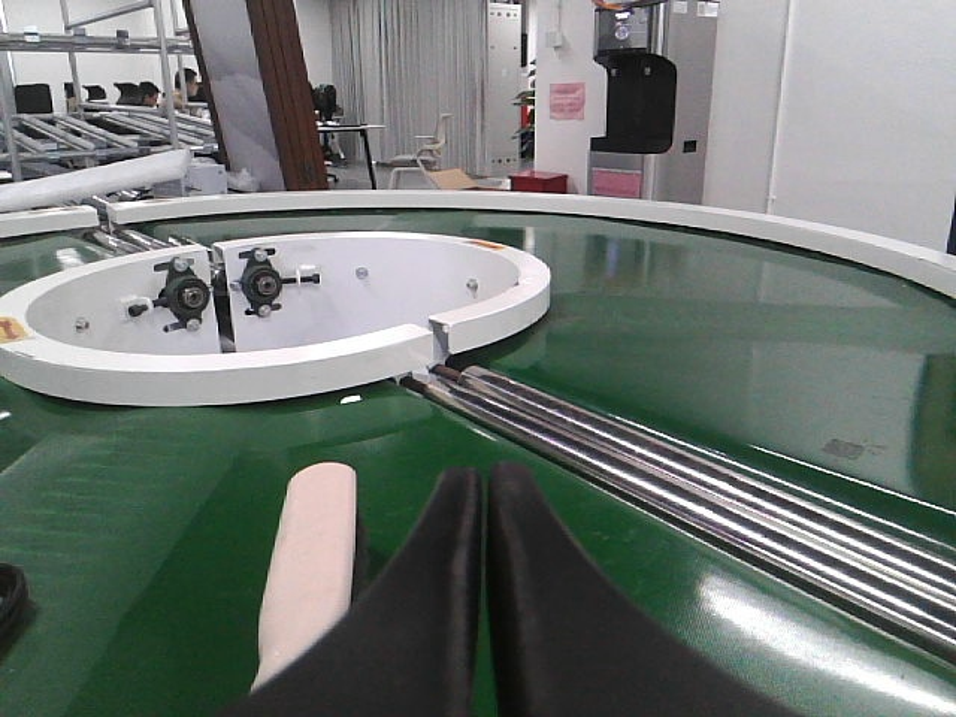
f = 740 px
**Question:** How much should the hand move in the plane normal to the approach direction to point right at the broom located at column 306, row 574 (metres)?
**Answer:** left 0.073m / down 0.140m

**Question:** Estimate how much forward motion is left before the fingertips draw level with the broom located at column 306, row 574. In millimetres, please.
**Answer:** 159mm

